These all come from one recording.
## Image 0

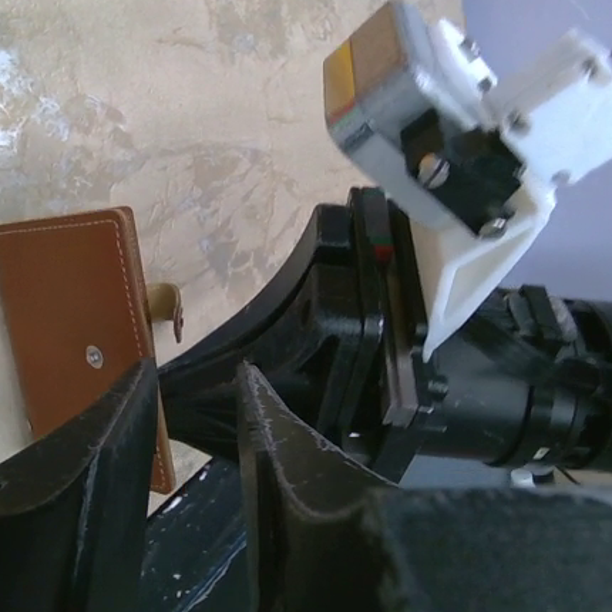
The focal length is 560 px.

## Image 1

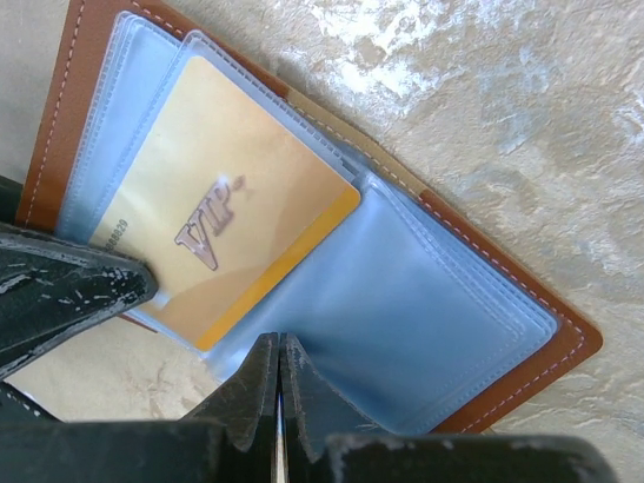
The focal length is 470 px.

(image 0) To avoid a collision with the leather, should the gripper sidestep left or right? Right.
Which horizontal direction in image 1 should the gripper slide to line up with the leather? Right.
